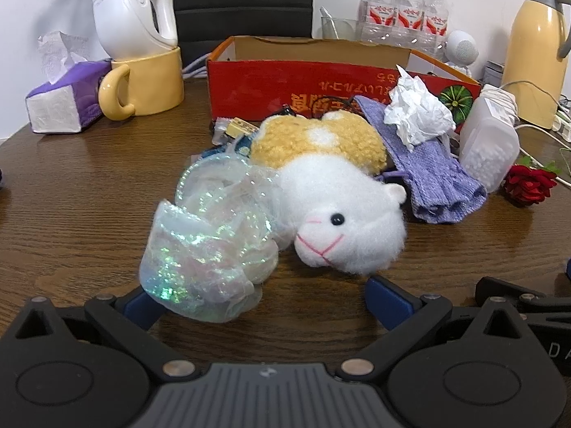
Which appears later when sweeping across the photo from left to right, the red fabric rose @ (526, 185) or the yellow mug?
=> The red fabric rose.
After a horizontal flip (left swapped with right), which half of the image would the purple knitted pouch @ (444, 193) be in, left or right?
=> Left.
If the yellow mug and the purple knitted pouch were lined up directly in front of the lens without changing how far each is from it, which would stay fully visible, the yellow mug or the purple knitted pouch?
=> The purple knitted pouch.
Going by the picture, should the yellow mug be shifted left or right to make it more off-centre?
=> Left.
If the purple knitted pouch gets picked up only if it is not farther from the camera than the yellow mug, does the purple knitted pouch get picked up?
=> Yes.
